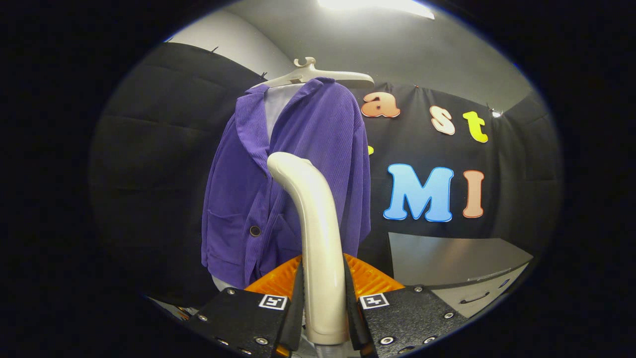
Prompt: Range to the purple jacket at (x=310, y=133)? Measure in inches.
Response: 11.0 in

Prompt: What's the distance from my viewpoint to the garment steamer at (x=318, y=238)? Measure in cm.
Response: 11.5 cm

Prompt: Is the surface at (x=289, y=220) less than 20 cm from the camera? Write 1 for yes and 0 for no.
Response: 0

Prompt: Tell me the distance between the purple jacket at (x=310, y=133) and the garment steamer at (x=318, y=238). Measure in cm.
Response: 22.5 cm

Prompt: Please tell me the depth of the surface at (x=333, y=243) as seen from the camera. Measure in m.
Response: 0.115 m

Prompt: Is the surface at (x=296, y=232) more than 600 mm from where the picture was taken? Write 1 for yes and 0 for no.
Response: 0

